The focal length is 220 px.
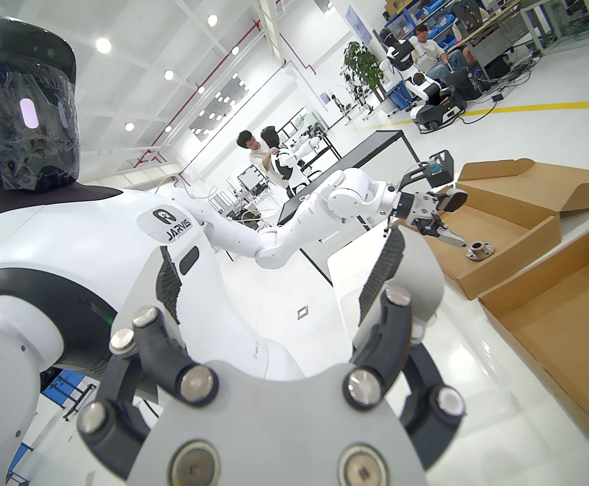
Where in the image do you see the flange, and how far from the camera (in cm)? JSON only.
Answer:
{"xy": [478, 251], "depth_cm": 47.5}

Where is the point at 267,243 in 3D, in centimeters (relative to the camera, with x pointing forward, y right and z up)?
(58.9, -4.9, -1.9)

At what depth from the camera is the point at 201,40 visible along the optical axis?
13.951ft

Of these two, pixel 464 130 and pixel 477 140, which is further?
pixel 464 130

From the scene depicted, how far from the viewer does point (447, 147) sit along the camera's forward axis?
257.2cm

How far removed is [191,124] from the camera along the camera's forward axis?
5.785 metres

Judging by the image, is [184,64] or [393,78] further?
[184,64]

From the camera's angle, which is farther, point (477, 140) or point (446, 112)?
point (446, 112)

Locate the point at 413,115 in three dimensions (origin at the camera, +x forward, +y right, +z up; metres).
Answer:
(3.283, 1.986, 1.854)

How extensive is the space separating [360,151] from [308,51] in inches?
198.26

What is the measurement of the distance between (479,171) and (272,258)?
0.670 metres

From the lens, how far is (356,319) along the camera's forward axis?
59.9cm

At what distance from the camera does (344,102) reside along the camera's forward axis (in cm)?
491.5

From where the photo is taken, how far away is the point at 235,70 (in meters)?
5.289

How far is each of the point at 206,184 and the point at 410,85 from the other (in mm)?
4923

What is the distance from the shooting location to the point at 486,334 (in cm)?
36.6

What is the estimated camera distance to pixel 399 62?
2.965 metres

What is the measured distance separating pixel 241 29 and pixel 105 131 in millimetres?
3740
